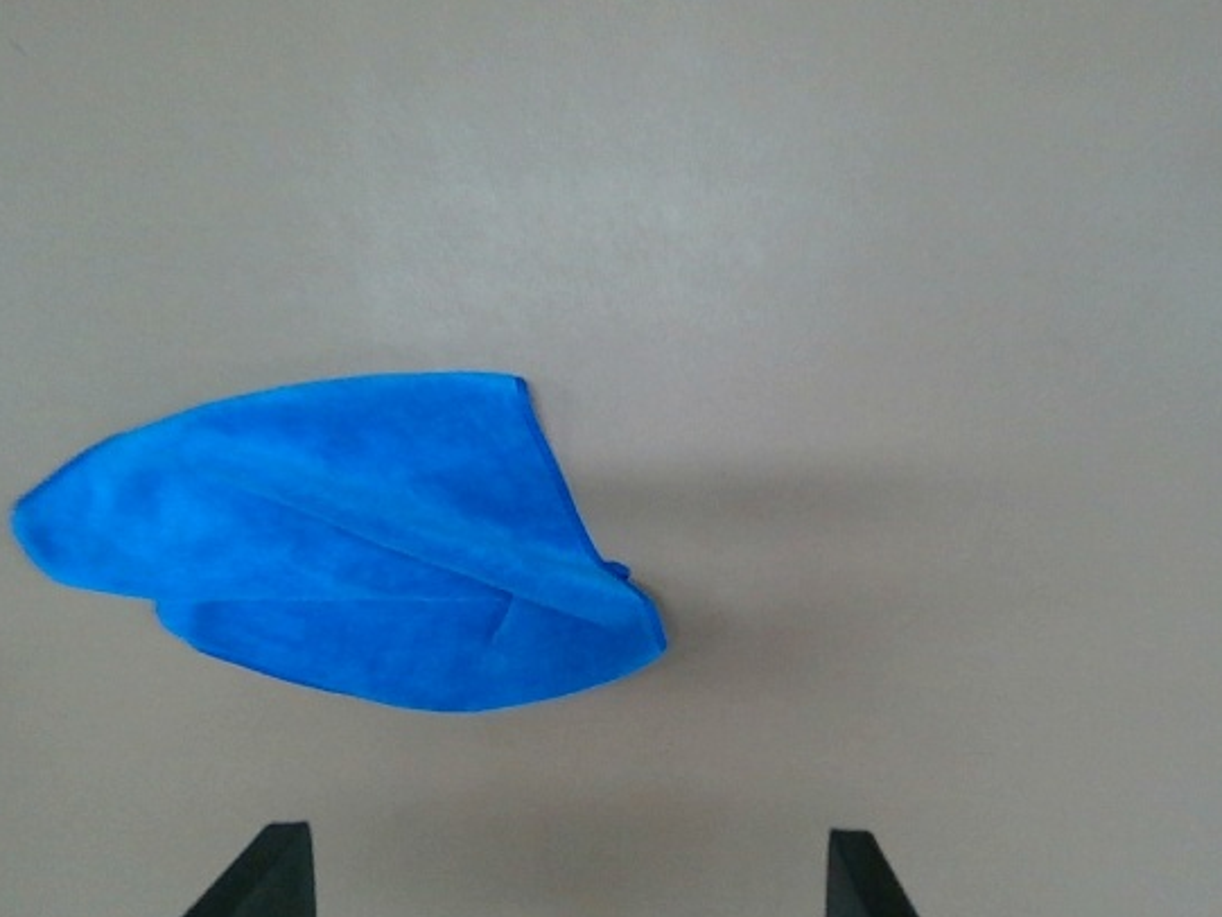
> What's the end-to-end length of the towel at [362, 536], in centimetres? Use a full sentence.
End to end, the towel at [362, 536] spans about 30.5 cm.
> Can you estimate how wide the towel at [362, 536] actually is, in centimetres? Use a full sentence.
For the towel at [362, 536], the width is 17.2 cm.
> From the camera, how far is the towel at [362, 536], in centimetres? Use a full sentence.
The towel at [362, 536] appears at a camera distance of 46.3 cm.
